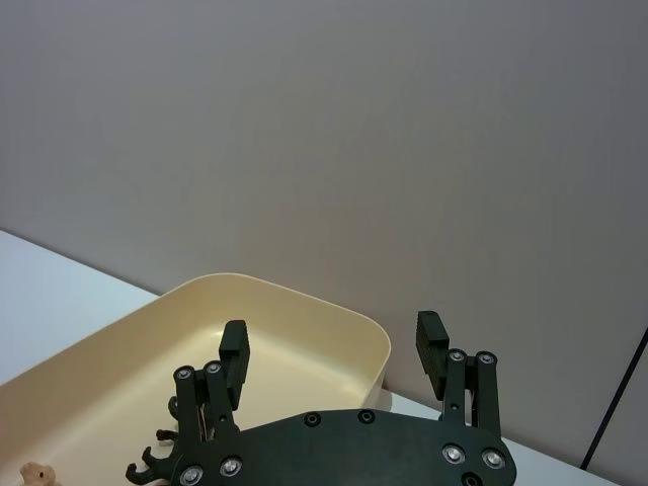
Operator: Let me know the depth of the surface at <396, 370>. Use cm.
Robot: 42.9
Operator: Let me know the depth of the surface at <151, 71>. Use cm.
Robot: 43.2
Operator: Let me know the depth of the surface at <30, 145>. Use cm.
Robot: 57.0
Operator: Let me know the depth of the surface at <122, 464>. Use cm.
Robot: 33.7
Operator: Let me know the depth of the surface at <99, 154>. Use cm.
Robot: 51.4
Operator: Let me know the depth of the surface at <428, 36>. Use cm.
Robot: 30.6
